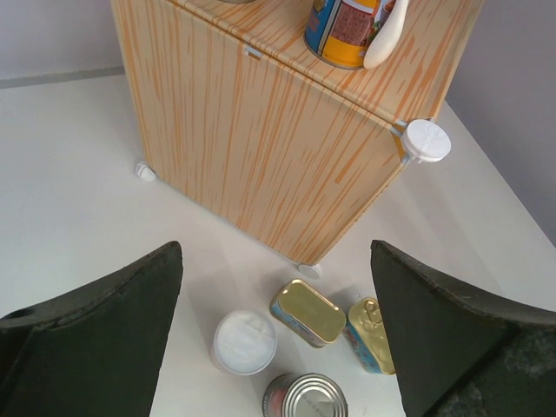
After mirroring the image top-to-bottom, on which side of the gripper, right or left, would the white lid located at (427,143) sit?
Right

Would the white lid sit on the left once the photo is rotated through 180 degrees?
Yes

